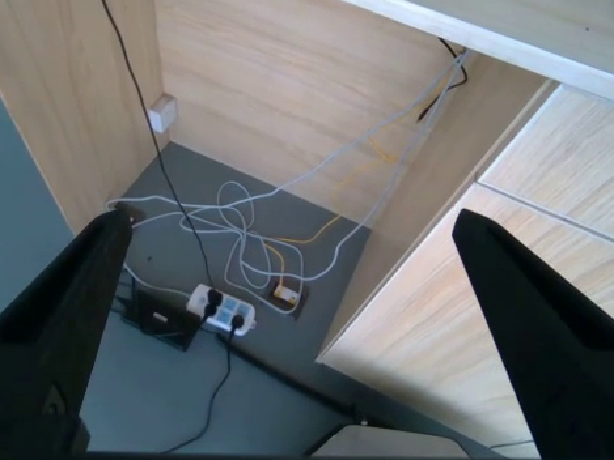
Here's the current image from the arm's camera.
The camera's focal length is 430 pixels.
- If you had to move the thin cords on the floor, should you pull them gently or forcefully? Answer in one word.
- Gently
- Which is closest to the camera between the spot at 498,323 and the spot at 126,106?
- The spot at 498,323.
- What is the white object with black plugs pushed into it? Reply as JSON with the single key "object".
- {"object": "power strip"}
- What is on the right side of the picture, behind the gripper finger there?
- It is a pale wood-grain cabinet or set of drawers.
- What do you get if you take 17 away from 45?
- Taking 17 away from 45 leaves 28.
